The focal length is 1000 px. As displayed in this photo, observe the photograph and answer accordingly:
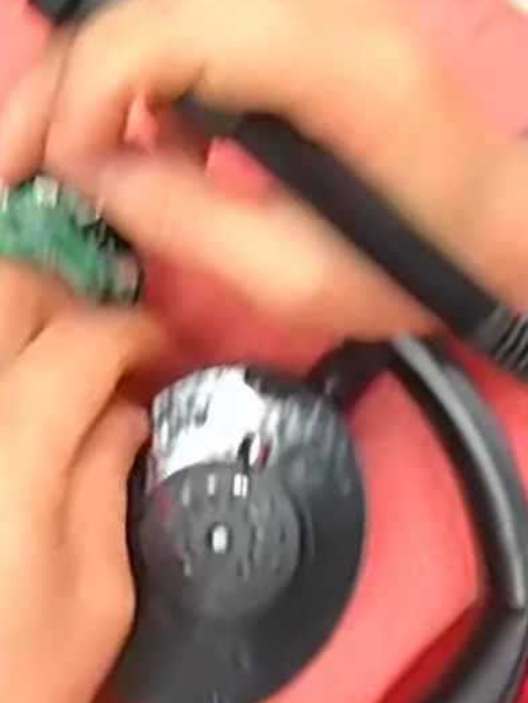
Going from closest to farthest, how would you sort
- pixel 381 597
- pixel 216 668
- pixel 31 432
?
pixel 31 432 < pixel 216 668 < pixel 381 597

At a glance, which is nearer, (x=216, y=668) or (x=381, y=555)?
(x=216, y=668)

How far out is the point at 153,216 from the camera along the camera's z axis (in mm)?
202

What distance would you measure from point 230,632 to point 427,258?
11.5 centimetres

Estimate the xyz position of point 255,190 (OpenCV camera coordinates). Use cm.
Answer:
(-0.2, -3.2, 19.9)

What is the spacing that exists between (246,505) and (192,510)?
1.4 centimetres

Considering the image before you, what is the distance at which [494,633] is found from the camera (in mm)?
266

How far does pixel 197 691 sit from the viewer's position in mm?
254

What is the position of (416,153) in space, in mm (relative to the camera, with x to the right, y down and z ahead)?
(29, -38, 192)

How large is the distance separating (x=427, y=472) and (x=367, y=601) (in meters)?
0.040

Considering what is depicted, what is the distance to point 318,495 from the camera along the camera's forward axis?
0.875 ft

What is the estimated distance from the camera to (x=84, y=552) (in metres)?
0.199

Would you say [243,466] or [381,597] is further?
[381,597]

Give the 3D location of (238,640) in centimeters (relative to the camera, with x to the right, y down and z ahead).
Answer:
(-0.7, 7.3, 25.7)

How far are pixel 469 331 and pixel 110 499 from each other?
85mm

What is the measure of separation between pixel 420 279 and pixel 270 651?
112mm

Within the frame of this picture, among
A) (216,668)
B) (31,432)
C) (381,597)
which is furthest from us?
(381,597)

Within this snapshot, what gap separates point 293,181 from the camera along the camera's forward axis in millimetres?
192

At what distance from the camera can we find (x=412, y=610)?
0.953 ft

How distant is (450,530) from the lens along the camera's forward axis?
0.965 ft

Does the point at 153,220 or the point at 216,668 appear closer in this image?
the point at 153,220

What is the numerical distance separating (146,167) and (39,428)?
0.056m

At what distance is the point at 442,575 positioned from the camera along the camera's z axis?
29.2 centimetres
